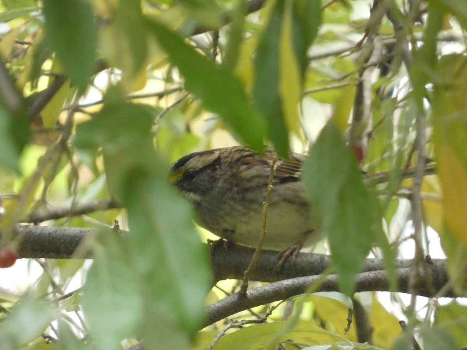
**Can the hand, opened 3.1 centimeters, get around the thick branch located at (219, 257)? (yes/no)**
Yes

**Range to the bare twig located at (263, 228)? Roughly is fine.**
Its depth is about 34 centimeters.

**Give the true size of the bare twig located at (263, 228) along its longest axis. Roughly is fine.**
Looks like 6 centimeters.

**What is the depth value of the thick branch located at (219, 257)? Roughly is fine.**
Depth: 42 centimeters.

**Okay, and how long is the sunlit leaf located at (151, 221)? Roughly is fine.**
It comes to about 7 centimeters.

